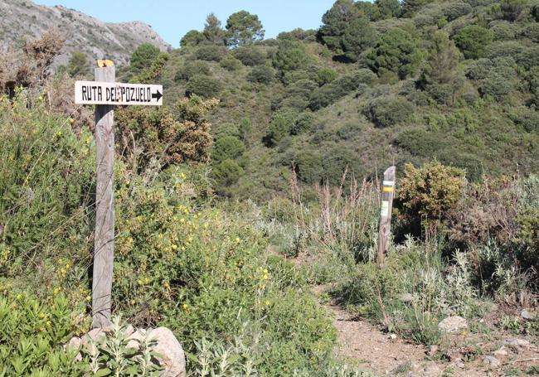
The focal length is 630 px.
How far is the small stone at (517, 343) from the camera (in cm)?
515.6
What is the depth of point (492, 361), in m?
4.867
